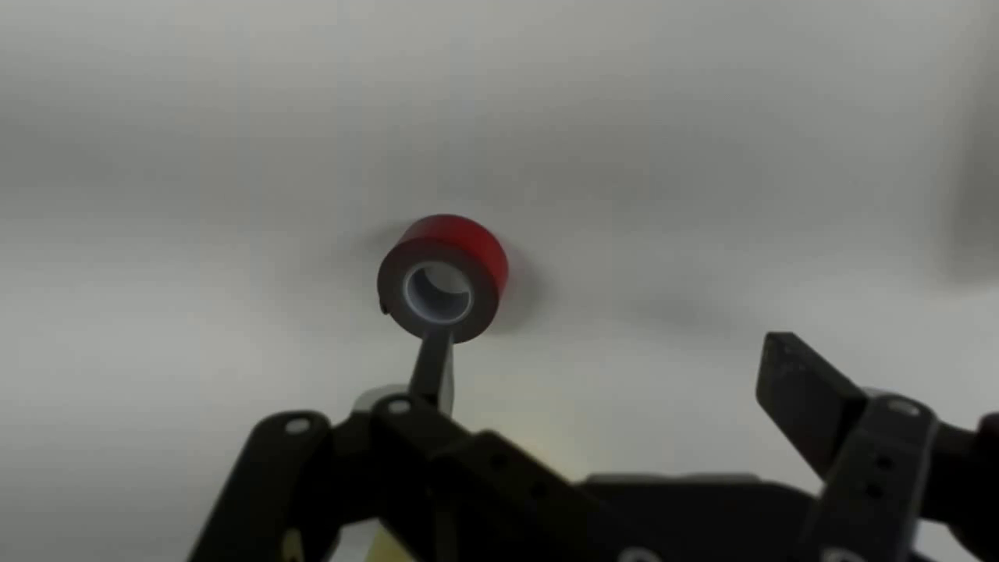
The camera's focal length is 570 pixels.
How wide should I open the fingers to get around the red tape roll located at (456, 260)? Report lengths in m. Approx. 0.05 m.
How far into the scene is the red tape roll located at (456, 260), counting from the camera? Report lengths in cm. Approx. 23 cm.
